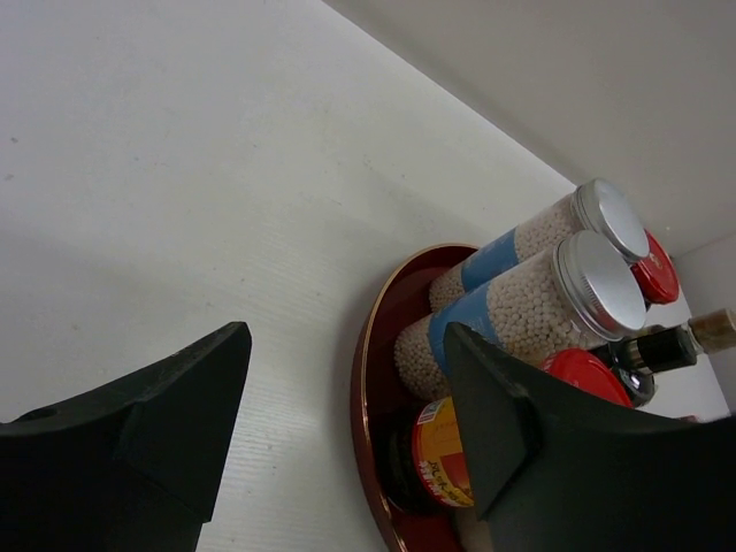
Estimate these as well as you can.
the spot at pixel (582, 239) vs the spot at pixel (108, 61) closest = spot at pixel (582, 239)
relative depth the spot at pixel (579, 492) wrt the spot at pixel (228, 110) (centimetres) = -27.6
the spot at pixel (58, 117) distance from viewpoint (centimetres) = 25.6
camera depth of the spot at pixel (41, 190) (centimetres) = 23.3
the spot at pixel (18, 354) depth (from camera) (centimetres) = 19.8
